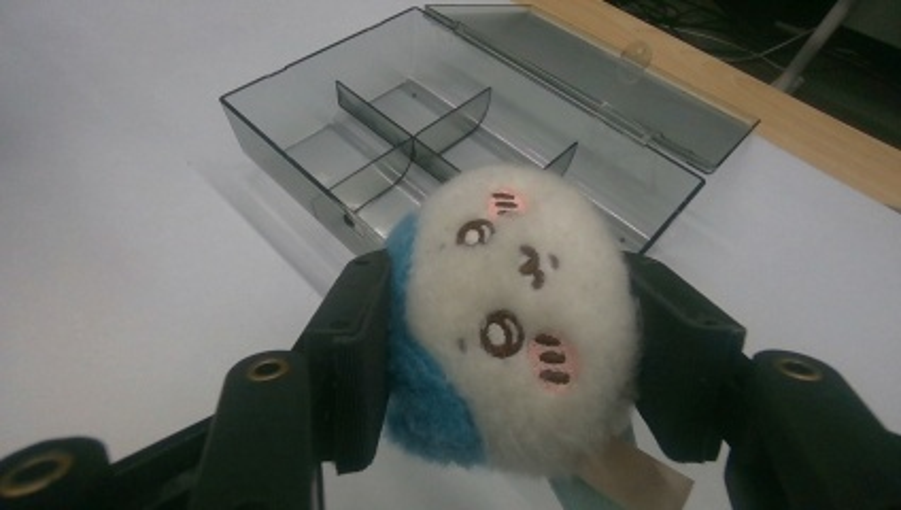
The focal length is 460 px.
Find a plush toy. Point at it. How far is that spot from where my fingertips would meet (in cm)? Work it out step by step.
Where the fingertips would meet: pixel (486, 281), depth ≈ 11.2 cm
Plush toy: pixel (515, 334), depth ≈ 7.1 cm
Ahead = object depth − fingertip depth = 7.1 − 11.2 = -4.1 cm
Right of the fingertips ≈ 0.1 cm
Down from the fingertips ≈ 0.6 cm
Distance = √(ahead² + right² + down²) = √((-4.1)² + 0.1² + 0.6²) = 4.1 cm
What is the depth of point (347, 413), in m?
0.07
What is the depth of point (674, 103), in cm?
29.6
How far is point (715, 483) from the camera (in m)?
0.17
